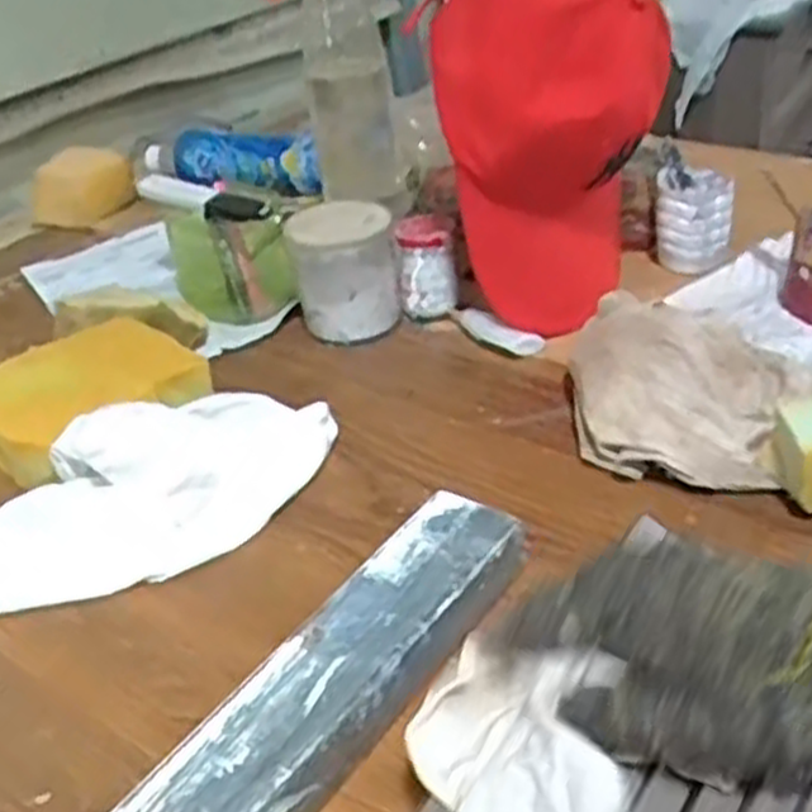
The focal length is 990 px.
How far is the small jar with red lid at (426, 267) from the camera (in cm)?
80.4
